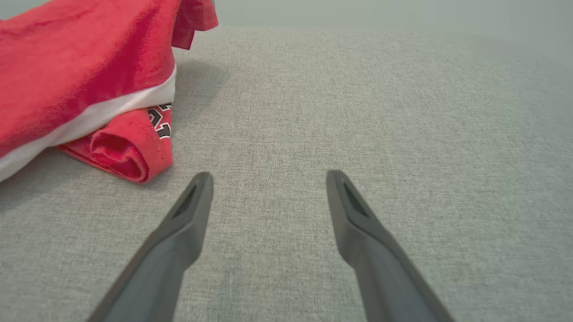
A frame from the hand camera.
Q: Am I right that point <407, 191> is closer to the camera than point <492, 13>, or not?
A: Yes.
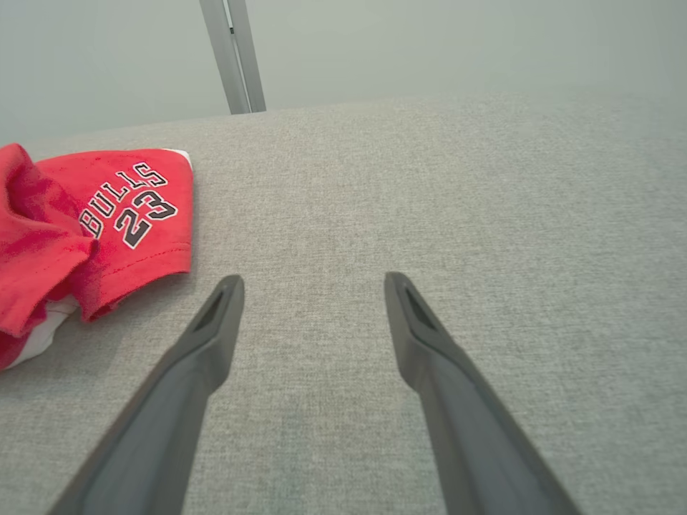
Q: Am I right that point <141, 430> is closer to the camera than point <54, 28>, or not?
A: Yes.
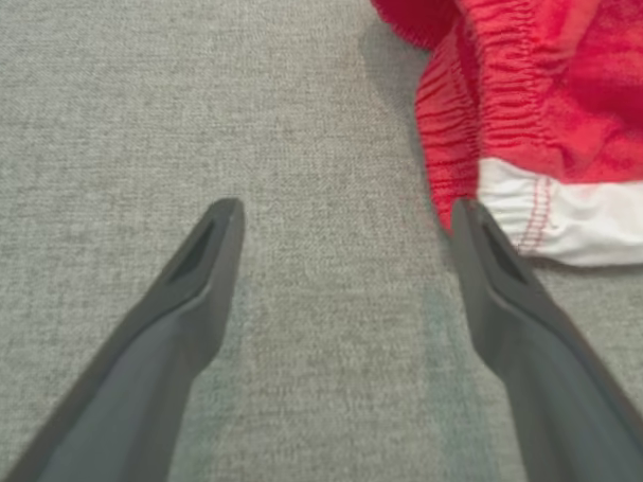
Q: Am I right that point <494, 311> is closer to the camera than point <317, 465>, or not?
A: Yes.
